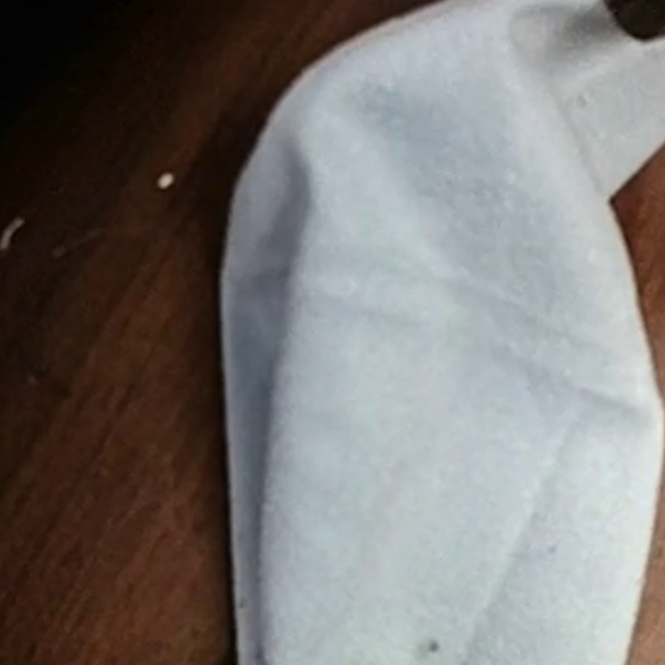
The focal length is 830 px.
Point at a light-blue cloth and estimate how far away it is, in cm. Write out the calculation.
Location: (450, 418)
Edges: (227, 364), (661, 434)
Apparent size = √((661 - 227)² + (434 - 364)²) = 440 px
Actual size ≈ 5.7 cm
Distance from the camera = focal length × actual size / apparent size = 830 × 5.7 / 440 = 10.8 cm
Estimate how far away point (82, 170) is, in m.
0.116
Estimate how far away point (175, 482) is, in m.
0.104
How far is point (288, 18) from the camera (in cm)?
12.5
